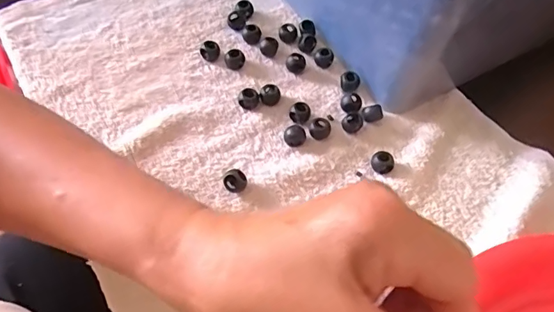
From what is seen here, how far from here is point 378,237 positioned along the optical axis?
0.526 ft

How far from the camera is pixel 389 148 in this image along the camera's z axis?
12.94 inches

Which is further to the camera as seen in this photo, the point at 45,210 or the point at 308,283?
the point at 45,210

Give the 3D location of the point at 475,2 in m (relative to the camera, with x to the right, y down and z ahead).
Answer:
(0.106, -0.082, 0.242)

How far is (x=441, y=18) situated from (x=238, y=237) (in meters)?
0.17

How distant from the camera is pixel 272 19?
39.4 cm

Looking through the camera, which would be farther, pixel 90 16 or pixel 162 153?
pixel 90 16

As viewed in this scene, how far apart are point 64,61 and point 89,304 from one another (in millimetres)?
248

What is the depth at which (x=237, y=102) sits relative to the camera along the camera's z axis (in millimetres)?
340

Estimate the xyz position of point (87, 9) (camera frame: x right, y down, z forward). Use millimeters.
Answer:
(-159, -123, 381)

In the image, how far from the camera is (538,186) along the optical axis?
0.31 metres

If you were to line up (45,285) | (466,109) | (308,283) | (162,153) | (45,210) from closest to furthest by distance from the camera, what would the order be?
(308,283), (45,210), (162,153), (466,109), (45,285)

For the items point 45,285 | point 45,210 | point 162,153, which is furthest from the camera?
point 45,285

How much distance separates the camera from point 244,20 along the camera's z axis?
0.38 meters

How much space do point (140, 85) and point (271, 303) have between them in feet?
0.76

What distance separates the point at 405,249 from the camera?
0.16 meters

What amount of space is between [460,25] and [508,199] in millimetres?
126

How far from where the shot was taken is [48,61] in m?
0.35

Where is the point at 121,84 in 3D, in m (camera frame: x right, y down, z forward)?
(-0.117, -0.054, 0.341)

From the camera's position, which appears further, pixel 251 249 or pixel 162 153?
pixel 162 153

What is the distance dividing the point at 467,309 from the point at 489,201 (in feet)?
0.50

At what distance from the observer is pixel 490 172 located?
0.33m

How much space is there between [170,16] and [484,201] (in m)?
0.29
